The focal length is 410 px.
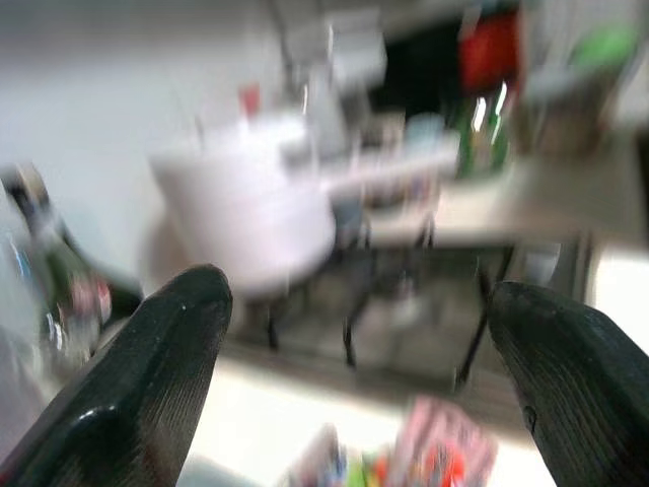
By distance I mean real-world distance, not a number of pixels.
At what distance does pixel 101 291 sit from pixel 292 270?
203 millimetres

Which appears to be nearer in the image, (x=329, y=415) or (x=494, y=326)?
(x=494, y=326)

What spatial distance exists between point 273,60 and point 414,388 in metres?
0.632

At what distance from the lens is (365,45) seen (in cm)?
79.5

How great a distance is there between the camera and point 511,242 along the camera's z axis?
490 millimetres

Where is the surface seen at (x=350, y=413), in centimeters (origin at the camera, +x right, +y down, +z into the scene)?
(1.7, 13.4, 31.9)

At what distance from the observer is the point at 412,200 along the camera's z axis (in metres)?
0.644

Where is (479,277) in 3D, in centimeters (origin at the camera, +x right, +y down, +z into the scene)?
(15.7, 3.8, 42.9)

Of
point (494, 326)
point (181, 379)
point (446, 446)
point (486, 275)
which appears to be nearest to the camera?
point (181, 379)

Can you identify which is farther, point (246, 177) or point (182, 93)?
point (182, 93)

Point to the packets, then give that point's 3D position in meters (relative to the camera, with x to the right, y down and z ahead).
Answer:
(426, 456), at (0.063, 0.138, 0.263)

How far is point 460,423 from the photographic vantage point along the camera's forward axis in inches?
10.70

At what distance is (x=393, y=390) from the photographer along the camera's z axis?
32.4 cm

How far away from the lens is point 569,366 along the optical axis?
0.230 feet

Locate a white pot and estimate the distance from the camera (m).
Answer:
(247, 217), 0.372 m

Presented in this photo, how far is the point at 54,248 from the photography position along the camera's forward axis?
1.354 feet

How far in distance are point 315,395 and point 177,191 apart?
8.39 inches

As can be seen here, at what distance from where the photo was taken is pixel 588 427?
66 mm

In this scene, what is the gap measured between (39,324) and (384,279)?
34.5 cm
